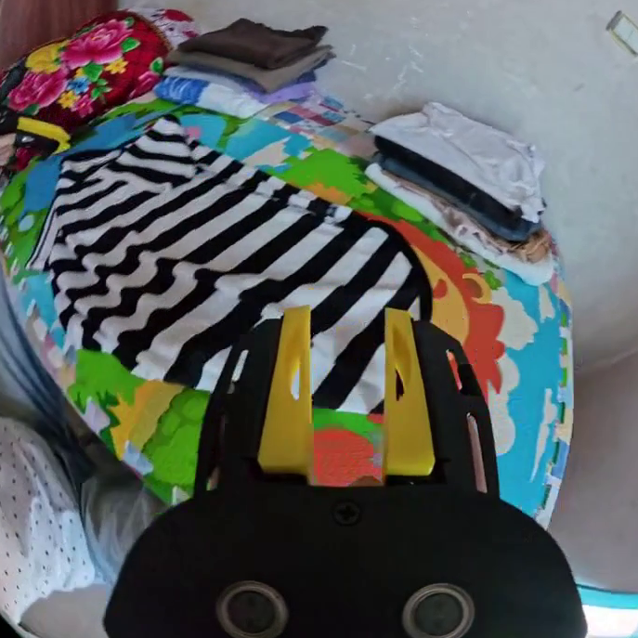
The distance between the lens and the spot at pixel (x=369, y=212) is 58.9 cm.
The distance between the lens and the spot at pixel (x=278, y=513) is 4.7 cm.
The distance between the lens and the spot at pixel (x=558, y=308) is 56.9 cm.
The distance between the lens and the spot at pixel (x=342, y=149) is 72.1 cm.
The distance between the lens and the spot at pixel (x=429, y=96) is 68.3 cm.
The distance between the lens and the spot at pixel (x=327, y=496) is 4.9 cm.
